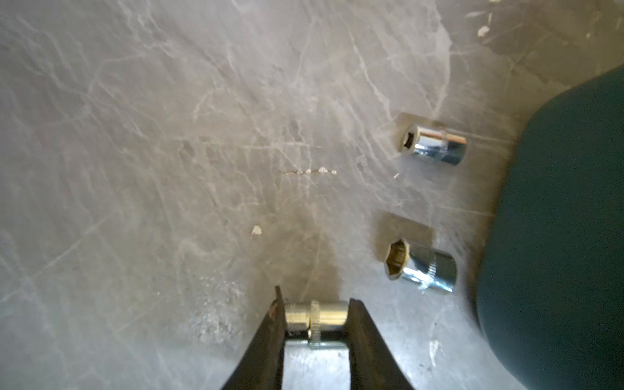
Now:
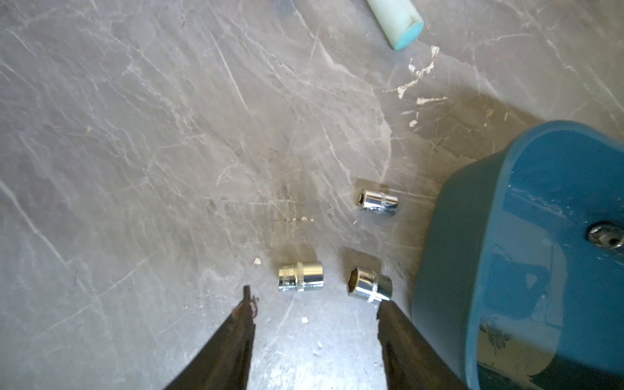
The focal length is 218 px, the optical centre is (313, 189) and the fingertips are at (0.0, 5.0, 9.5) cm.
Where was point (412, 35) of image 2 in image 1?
out of view
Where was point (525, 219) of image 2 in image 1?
out of view
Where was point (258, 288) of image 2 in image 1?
[259, 267]
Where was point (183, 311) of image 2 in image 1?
[154, 298]
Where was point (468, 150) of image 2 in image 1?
[562, 73]
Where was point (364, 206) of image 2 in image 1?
[414, 151]
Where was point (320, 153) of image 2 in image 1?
[347, 74]
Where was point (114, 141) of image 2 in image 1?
[34, 49]
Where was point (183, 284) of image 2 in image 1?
[151, 262]
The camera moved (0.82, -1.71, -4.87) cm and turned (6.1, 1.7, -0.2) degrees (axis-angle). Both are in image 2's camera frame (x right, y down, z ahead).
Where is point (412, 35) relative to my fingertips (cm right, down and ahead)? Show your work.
Match in image 1: out of view, so can't triangulate
Depth by eye ≈ 16.8 cm
Right of the camera ≈ 7.7 cm
Down from the camera ≈ -11.1 cm
From the fingertips = (right, down, depth) - fingertips = (7.7, -11.1, 16.8) - (0.0, 5.0, 9.5) = (7.7, -16.1, 7.3) cm
Between the fingers? no
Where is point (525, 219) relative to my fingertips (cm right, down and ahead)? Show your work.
Match in image 1: out of view, so can't triangulate
Depth by eye ≈ 17.8 cm
Right of the camera ≈ 17.4 cm
Down from the camera ≈ 2.3 cm
From the fingertips = (right, down, depth) - fingertips = (17.4, 2.3, 17.8) - (0.0, 5.0, 9.5) = (17.4, -2.7, 8.3) cm
Between the fingers? no
